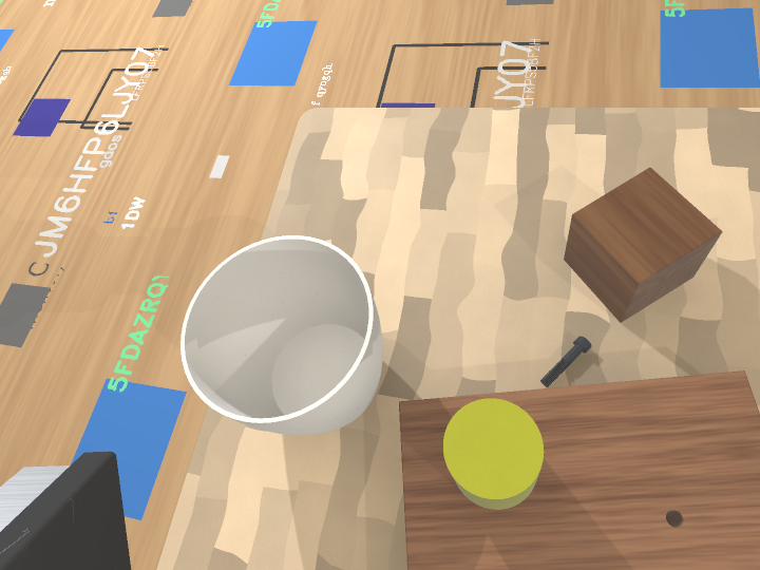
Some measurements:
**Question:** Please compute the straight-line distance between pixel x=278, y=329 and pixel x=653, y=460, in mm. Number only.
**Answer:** 180

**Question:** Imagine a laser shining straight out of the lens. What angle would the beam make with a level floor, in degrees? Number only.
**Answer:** 61

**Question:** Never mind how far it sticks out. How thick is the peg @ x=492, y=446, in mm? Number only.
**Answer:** 35

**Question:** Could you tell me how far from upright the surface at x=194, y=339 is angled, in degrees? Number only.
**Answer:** 2

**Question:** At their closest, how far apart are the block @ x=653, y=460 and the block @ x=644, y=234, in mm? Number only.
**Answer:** 37

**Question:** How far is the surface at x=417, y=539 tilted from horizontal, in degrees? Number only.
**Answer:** 0

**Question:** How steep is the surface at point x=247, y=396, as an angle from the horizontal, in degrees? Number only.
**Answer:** 78

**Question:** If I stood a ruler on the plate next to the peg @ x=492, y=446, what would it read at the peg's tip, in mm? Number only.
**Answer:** 37

